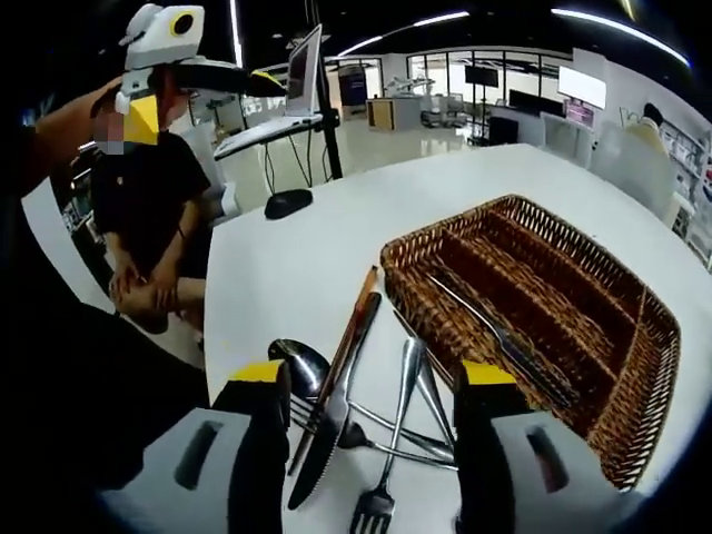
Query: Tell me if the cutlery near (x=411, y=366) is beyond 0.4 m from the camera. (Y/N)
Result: N.
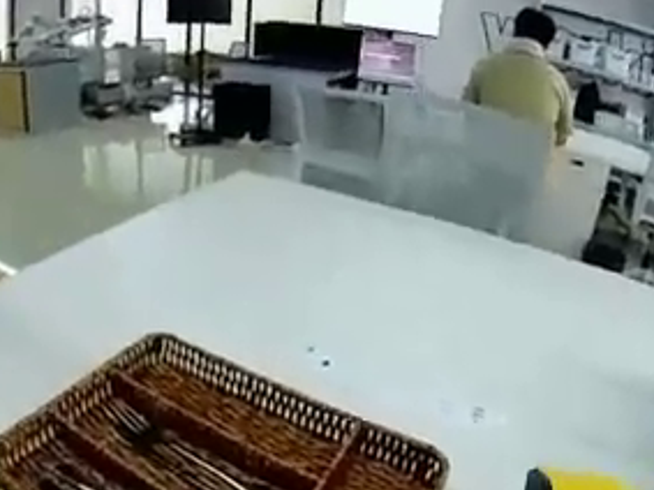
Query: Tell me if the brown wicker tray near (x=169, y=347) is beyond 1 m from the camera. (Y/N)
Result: N.
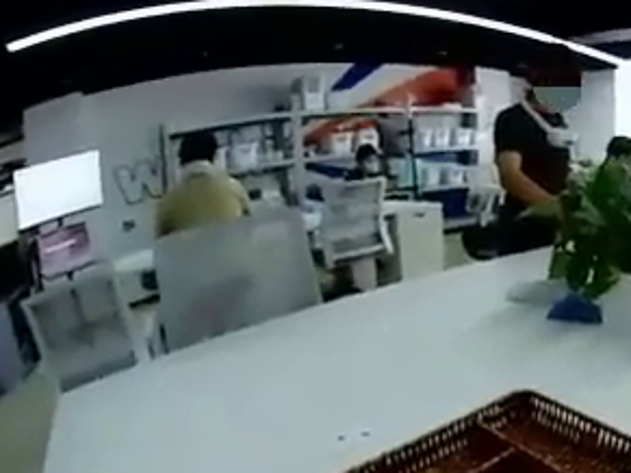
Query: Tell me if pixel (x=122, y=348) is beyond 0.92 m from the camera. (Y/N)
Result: Y.
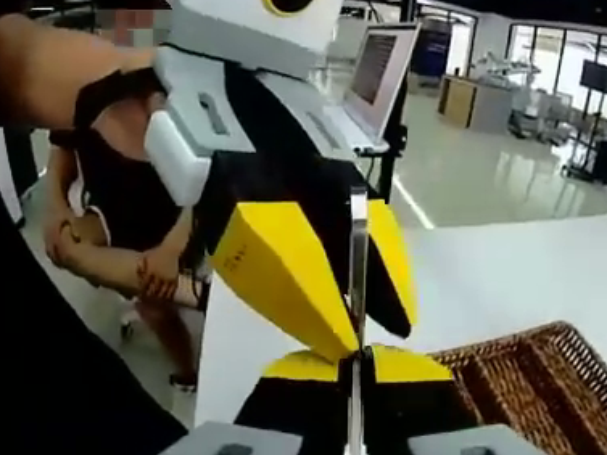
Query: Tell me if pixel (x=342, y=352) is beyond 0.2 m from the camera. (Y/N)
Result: N.
